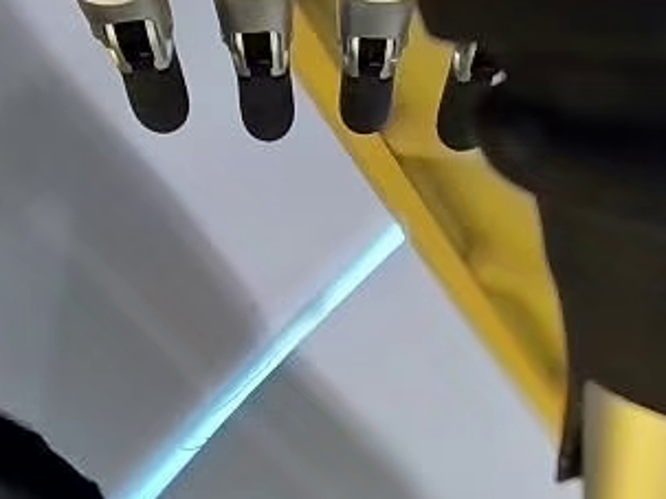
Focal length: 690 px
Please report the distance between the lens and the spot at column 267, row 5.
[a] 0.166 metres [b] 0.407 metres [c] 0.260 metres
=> a
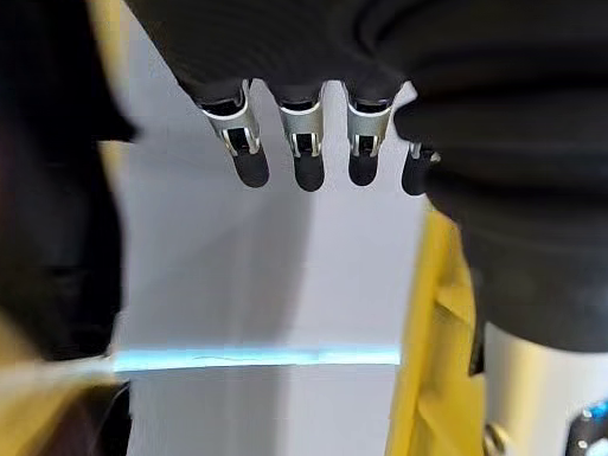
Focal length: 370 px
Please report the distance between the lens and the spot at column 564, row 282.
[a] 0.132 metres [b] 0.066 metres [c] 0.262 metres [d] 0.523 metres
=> b
